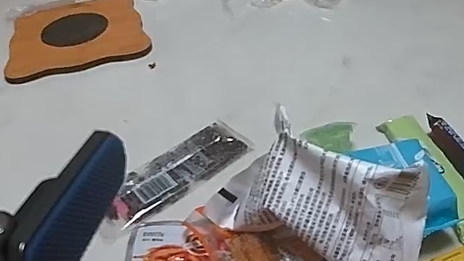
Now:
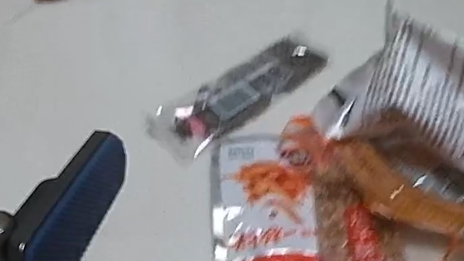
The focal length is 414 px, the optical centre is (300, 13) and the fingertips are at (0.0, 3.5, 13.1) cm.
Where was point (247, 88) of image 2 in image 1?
[167, 176]
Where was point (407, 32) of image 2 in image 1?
[284, 140]
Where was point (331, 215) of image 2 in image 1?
out of view
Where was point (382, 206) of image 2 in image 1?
out of view
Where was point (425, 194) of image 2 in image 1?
out of view
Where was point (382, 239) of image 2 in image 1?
out of view
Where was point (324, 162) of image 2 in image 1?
[218, 250]
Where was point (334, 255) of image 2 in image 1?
out of view
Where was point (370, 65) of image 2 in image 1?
[255, 168]
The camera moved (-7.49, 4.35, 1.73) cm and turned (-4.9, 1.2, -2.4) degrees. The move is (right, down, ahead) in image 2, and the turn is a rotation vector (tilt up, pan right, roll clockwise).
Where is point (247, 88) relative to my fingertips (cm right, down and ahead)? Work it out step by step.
Same point in image 1: (167, 176)
Lens distortion: too large to triangulate
Depth by eye ≈ 28.0 cm
Right of the camera = (x − centre x) × depth / focal length = (247 − 300) × 28.0 / 414 = -3.6 cm
Down from the camera = (y − centre y) × depth / focal length = (88 − 13) × 28.0 / 414 = 5.1 cm
Offset = (right, down, depth) − fingertips = (-3.6, 5.1, 28.0) − (0.0, 3.5, 13.1) = (-3.6, 1.6, 14.9) cm
If I closed now, would that point be between the fingertips? no
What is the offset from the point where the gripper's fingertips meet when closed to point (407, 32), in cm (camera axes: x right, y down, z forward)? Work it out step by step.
Same point in image 1: (284, 140)
Lens distortion: small
Without the rotation = (284, 140) rotated by (4.9, -1.2, 2.4) degrees = (271, 101)
Disparity in x = 271 − 407 = -136 px
Pixels from centre = 271 − 300 = -29 px
Depth = (focal length × move right − pixels from centre × move ahead) / disparity = (414 × (-7.49) − (-29) × 1.73) / (-136) = (-3100.86 − (-50.17)) / (-136) = -3050.69 / (-136) = 22.4 cm
Right of the camera ≈ 6.0 cm
Down from the camera ≈ 1.0 cm
Offset = (right, down, depth) − fingertips = (6.0, 1.0, 22.4) − (0.0, 3.5, 13.1) = (6.0, -2.5, 9.3) cm
If I closed now, would that point be between the fingertips? no
